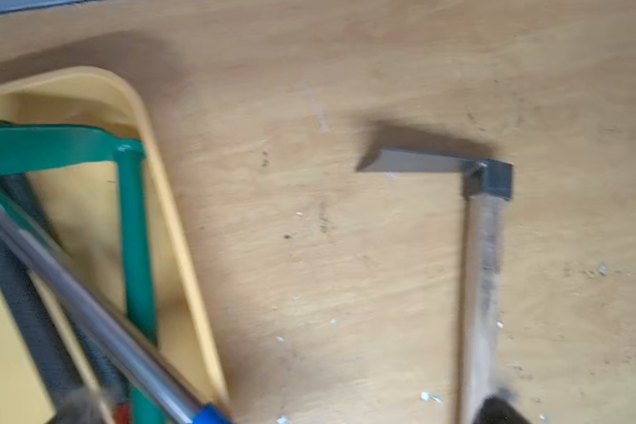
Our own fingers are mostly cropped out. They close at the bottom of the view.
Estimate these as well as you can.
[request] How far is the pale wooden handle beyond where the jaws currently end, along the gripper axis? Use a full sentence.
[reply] Along where the gripper points, the separation between its tips and the pale wooden handle is 9.6 in.
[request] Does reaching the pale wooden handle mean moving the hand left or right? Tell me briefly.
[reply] The pale wooden handle lies to the gripper's right.
